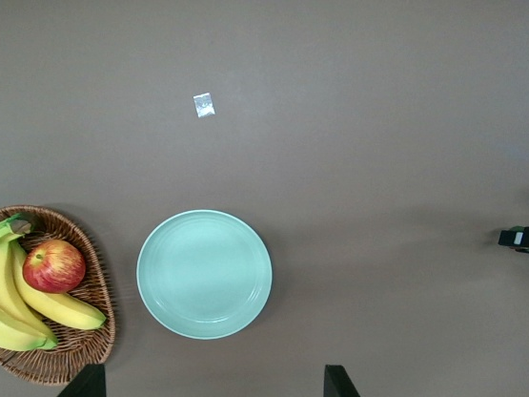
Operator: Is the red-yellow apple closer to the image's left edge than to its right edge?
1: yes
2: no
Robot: 1
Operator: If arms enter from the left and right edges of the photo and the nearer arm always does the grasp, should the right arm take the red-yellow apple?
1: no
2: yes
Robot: 1
